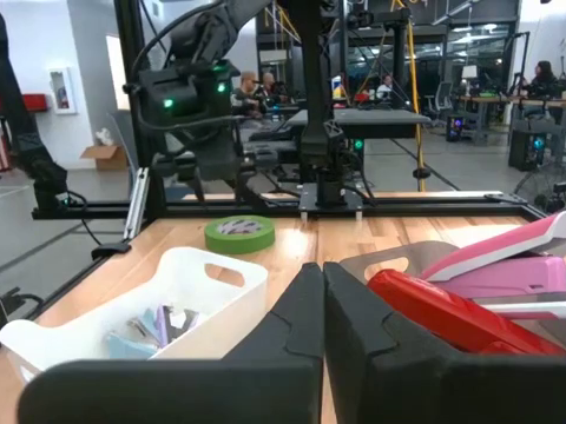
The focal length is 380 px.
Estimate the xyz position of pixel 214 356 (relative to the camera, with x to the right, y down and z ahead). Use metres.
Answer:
(-0.055, 0.116, 0.305)

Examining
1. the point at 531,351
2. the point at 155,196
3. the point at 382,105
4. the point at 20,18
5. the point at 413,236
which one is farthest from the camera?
the point at 20,18

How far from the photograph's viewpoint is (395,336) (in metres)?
0.065

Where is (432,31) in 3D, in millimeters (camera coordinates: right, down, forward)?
(1969, -2383, 4994)

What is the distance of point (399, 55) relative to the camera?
1.451 meters

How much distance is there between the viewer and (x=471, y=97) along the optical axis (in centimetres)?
491.0

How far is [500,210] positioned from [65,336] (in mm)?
739

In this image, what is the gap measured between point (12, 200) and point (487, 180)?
4.583 metres

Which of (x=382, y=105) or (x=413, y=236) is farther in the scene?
(x=382, y=105)

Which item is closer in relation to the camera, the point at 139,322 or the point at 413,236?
the point at 139,322

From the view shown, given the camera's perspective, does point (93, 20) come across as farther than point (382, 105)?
Yes

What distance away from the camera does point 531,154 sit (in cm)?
384.4

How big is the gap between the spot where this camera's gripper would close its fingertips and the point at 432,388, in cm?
6.6

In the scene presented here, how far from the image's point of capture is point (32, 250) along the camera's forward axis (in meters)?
2.538

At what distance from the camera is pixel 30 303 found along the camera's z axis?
0.520 metres

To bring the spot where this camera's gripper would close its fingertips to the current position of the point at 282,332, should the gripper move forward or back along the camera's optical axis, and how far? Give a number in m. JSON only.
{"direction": "back", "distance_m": 0.043}

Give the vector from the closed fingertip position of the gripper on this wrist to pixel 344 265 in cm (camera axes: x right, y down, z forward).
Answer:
(5.2, 3.6, 28.2)

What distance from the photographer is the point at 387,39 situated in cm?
147.1

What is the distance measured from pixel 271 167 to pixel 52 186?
1.641 ft

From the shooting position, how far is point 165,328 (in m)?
0.375

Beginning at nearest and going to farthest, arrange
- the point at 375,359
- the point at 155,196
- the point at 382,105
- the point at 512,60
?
the point at 375,359
the point at 155,196
the point at 382,105
the point at 512,60

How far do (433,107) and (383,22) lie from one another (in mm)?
4202

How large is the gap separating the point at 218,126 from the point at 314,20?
0.914ft

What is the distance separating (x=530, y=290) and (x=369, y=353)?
0.306 metres

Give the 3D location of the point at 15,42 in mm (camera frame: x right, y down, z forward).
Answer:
(-2816, -1786, 4042)

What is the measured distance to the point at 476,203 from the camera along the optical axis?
0.769 meters

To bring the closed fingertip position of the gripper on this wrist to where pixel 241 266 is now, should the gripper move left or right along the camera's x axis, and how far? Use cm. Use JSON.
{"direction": "left", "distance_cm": 5.4}
